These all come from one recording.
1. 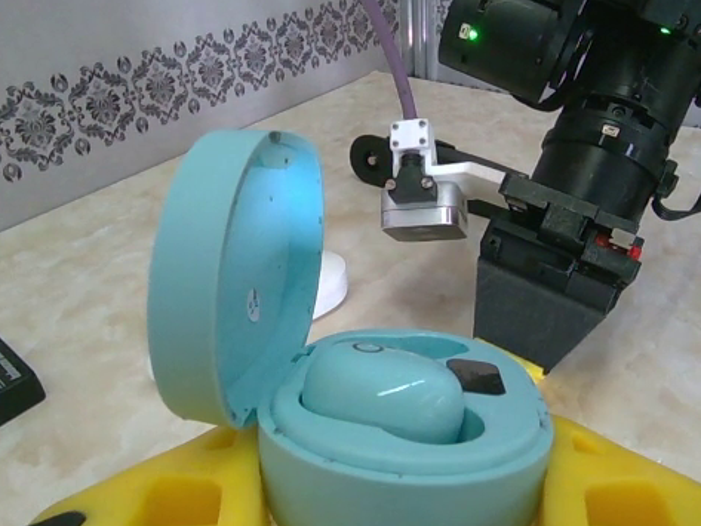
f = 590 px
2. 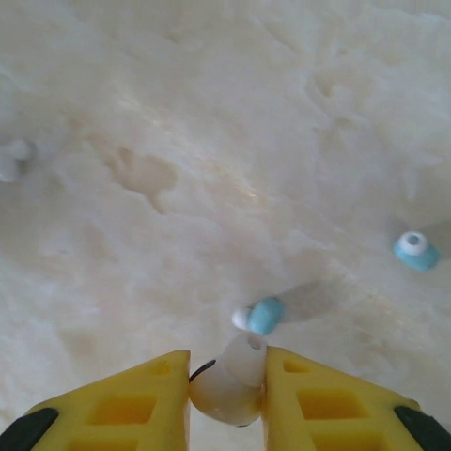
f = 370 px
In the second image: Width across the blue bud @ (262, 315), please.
Maybe 1.7 cm.

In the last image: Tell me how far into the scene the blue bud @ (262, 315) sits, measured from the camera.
Somewhere near 19.8 cm.

